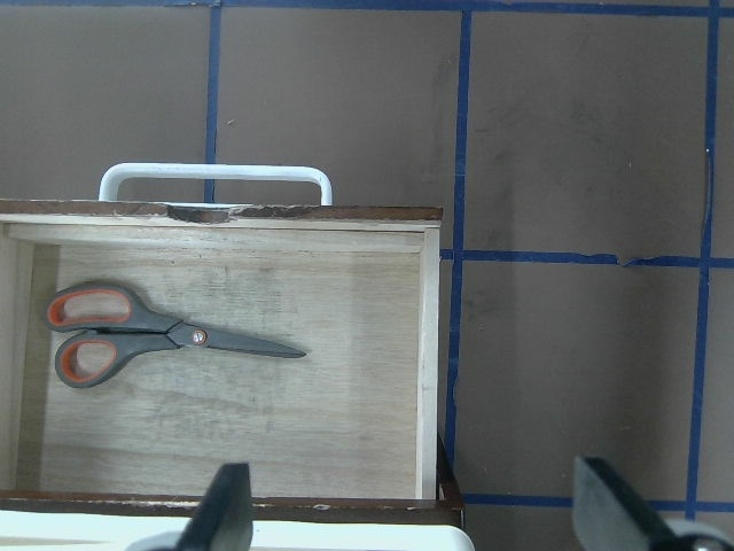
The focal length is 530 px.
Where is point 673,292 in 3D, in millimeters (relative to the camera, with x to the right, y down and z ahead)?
(292, 14, 509)

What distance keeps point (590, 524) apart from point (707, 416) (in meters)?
0.469

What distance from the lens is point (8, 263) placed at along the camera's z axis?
384 millimetres

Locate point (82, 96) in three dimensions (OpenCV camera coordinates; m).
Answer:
(-0.279, -0.176, 0.518)

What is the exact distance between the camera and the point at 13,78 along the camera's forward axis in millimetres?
519

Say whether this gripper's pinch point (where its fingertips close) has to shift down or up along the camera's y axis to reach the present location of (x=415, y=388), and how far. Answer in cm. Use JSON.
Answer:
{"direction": "down", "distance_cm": 2.5}

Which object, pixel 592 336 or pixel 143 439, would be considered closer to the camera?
pixel 143 439

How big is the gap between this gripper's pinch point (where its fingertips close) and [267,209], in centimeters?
22.3

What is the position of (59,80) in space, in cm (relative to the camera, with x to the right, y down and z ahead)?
(-30.2, -19.2, 51.8)

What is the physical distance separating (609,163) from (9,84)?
0.587m

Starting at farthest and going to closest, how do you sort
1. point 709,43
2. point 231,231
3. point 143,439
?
1. point 709,43
2. point 143,439
3. point 231,231

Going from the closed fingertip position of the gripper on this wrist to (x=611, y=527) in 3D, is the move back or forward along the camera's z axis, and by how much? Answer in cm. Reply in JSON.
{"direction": "back", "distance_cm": 3.7}

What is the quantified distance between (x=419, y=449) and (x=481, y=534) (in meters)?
0.217

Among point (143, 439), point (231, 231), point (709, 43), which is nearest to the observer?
point (231, 231)

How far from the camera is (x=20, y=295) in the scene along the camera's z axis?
1.305 ft

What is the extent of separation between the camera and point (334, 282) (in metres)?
0.405

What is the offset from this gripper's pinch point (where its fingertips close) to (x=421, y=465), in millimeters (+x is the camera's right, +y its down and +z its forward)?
(22, 65, 188)

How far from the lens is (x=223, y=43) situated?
1.683 ft

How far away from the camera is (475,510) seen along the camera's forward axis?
52.0 cm

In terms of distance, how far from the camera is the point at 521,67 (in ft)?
1.662

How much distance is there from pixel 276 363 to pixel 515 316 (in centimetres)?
24.0

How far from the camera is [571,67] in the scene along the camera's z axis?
0.505m

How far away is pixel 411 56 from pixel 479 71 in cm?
6.7

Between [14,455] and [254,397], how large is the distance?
18.5cm

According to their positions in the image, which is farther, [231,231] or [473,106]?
[473,106]

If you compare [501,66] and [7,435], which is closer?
[7,435]

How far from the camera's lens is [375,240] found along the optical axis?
373mm
